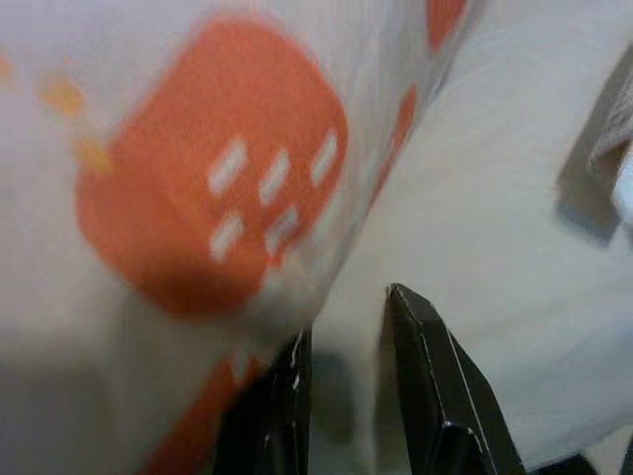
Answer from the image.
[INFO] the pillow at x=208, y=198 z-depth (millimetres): 60
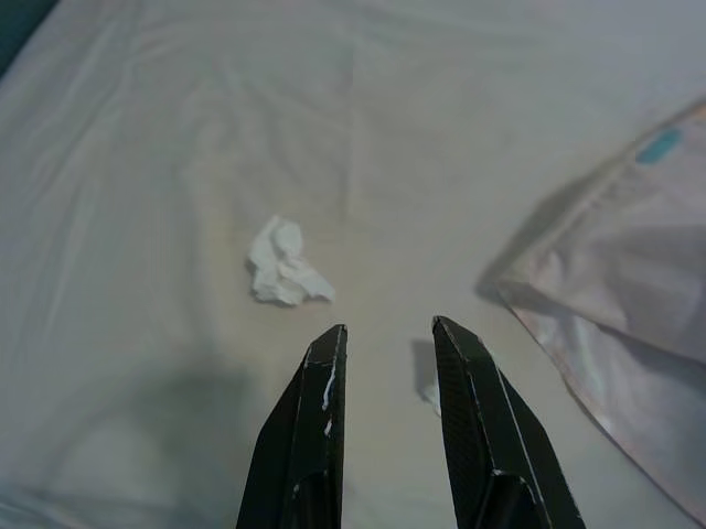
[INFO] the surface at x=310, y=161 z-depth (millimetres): 405
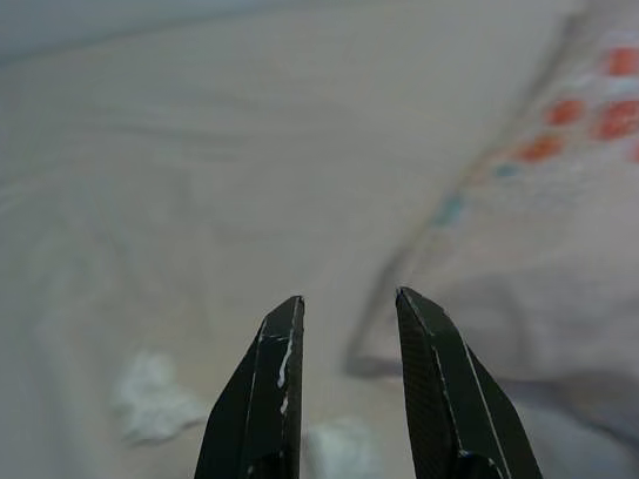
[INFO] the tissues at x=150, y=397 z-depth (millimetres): 356
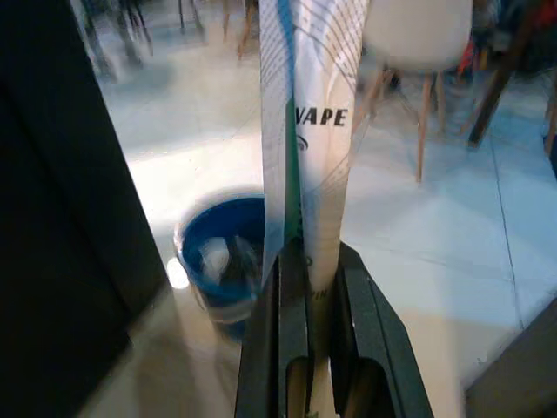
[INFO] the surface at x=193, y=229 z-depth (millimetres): 783
